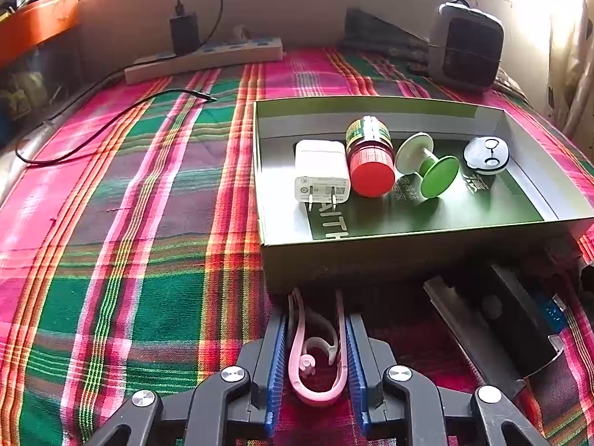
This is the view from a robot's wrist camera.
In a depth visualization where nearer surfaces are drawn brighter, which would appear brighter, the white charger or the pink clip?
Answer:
The pink clip.
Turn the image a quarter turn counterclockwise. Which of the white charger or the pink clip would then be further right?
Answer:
The pink clip.
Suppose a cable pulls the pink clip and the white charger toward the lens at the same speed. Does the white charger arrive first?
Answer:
No.
